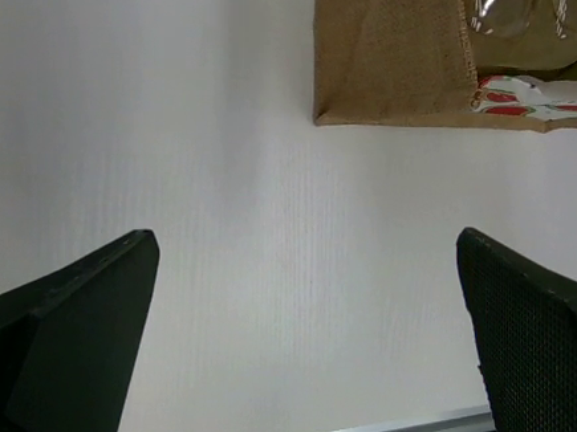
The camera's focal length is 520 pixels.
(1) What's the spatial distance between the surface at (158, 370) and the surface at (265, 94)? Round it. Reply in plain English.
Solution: That's roughly 20 cm.
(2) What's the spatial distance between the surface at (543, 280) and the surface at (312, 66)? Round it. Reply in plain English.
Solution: That's roughly 28 cm.
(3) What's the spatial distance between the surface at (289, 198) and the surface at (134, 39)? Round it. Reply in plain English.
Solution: That's roughly 15 cm.
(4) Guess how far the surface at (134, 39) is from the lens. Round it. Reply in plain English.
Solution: 32 cm, roughly.
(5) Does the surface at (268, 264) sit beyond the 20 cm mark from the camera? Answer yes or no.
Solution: Yes.
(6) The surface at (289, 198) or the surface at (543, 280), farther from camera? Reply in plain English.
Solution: The surface at (289, 198) is further away.
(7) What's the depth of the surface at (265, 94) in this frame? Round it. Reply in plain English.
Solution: Approximately 35 cm.
